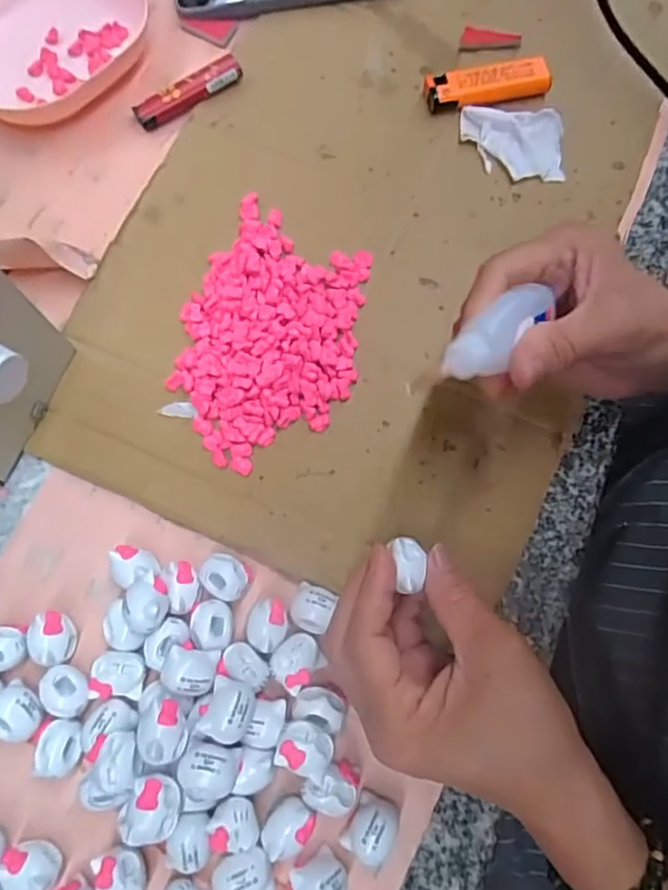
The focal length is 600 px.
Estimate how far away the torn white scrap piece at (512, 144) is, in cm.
38.3
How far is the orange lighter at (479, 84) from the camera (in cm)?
39.1
